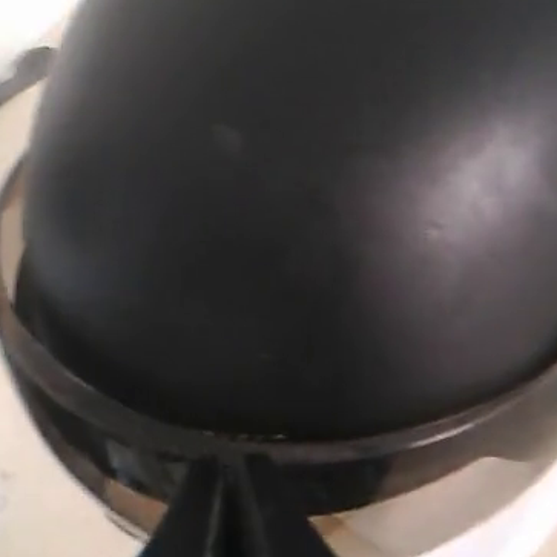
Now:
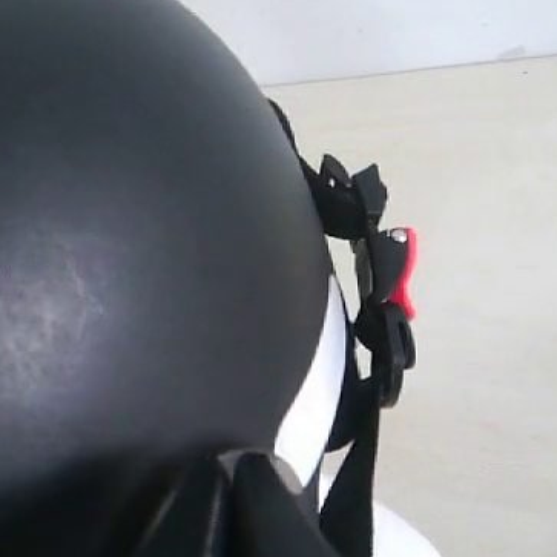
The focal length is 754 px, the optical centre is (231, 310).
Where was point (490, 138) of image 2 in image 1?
out of view
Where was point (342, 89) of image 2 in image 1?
out of view
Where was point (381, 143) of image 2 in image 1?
out of view
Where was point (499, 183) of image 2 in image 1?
out of view
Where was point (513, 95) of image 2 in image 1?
out of view
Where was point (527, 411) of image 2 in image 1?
out of view
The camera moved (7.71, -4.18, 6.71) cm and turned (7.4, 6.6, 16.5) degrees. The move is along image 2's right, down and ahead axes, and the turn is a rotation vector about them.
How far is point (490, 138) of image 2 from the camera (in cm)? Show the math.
In image 1: out of view, so can't triangulate
Estimated depth ~ 55.5 cm
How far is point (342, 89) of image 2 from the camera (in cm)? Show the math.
In image 1: out of view, so can't triangulate
Estimated depth ~ 65.3 cm
